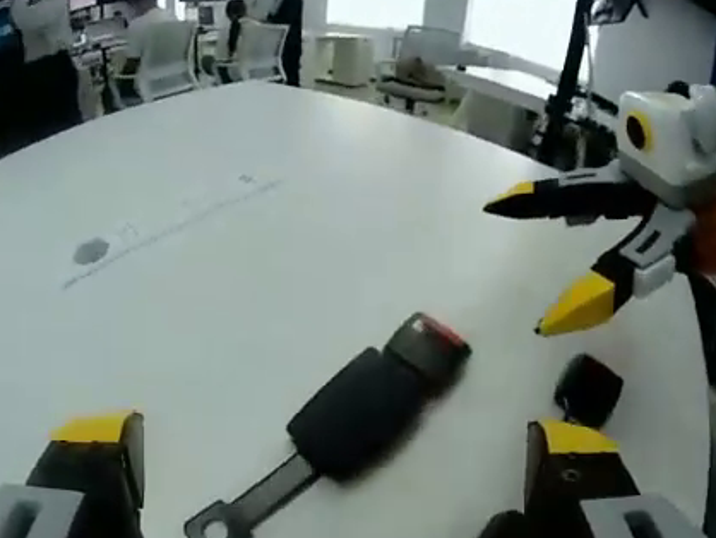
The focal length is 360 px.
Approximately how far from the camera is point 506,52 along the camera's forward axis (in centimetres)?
370.9

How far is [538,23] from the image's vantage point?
330.6 cm

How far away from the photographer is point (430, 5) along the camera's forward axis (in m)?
3.913

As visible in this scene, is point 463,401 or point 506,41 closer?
point 463,401

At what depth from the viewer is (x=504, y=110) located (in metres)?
1.943

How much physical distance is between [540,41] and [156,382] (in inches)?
192.30

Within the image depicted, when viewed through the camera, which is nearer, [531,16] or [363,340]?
[363,340]

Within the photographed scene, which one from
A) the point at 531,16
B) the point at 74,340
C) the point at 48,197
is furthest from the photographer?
the point at 531,16

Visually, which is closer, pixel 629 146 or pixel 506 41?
pixel 629 146

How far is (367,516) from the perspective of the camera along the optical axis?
168 mm

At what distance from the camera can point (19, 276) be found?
0.816 feet

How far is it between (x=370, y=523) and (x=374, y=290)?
0.190 metres

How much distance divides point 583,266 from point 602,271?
22.9 cm

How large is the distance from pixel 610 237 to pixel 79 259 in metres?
0.681

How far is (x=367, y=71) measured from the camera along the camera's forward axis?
3.646m

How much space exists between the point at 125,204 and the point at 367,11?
17.984 feet

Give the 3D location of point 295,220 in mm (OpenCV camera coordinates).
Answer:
(-66, -52, 383)

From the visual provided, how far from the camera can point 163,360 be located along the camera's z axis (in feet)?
0.738

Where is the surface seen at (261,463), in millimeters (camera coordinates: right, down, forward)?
(-54, 113, 184)

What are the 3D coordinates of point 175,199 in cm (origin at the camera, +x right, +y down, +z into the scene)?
(-21.6, -8.1, 39.0)

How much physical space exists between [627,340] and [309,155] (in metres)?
0.487

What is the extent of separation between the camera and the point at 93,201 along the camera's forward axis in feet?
1.202

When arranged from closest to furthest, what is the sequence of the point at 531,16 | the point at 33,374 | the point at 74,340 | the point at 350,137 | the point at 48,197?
the point at 33,374 → the point at 74,340 → the point at 48,197 → the point at 350,137 → the point at 531,16
